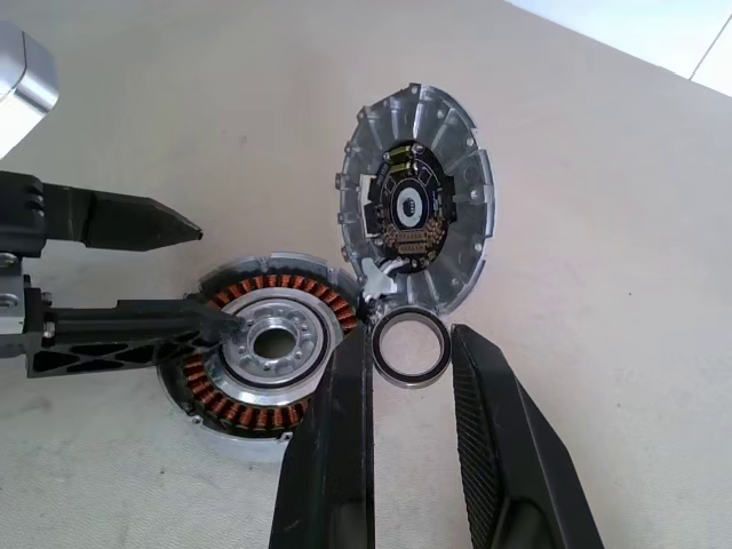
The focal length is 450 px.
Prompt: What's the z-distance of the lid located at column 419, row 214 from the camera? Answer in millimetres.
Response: Roughly 147 mm.

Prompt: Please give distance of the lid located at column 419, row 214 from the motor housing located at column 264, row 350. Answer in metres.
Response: Roughly 0.087 m in a straight line.

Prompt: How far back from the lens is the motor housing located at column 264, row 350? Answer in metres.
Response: Looks like 0.186 m.

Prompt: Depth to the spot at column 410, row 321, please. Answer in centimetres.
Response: 10.8 cm.

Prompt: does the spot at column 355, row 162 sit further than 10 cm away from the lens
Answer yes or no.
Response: Yes

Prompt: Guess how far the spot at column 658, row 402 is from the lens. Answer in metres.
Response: Roughly 0.206 m.

